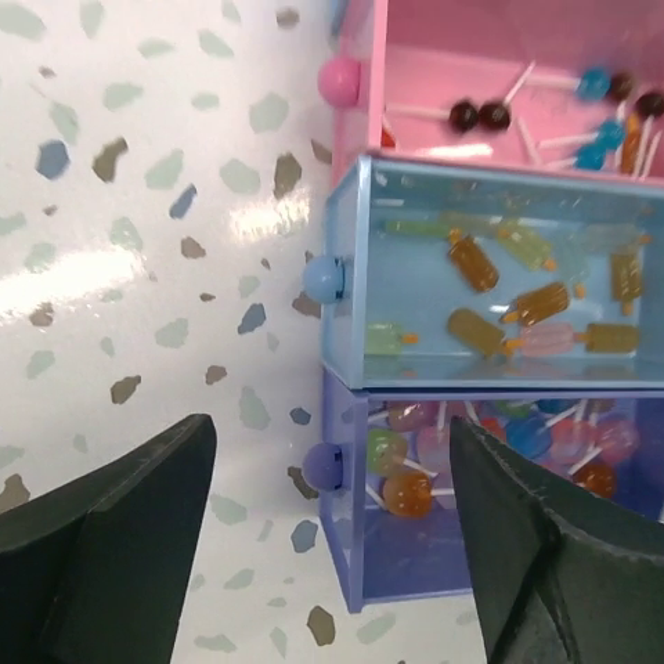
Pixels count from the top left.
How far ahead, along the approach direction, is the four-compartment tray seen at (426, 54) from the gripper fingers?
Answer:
17.7 centimetres
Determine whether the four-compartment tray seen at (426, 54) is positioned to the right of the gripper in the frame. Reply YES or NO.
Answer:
YES
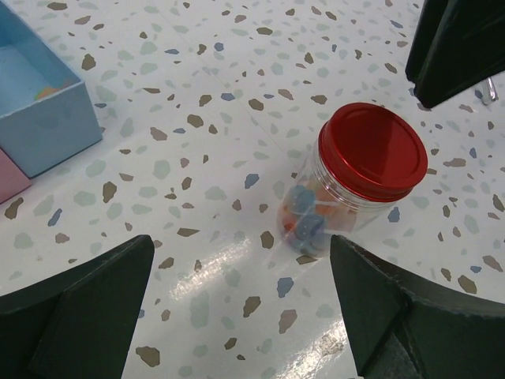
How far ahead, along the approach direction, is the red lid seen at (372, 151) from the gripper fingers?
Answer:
4.9 centimetres
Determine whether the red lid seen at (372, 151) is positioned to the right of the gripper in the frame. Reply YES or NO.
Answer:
YES
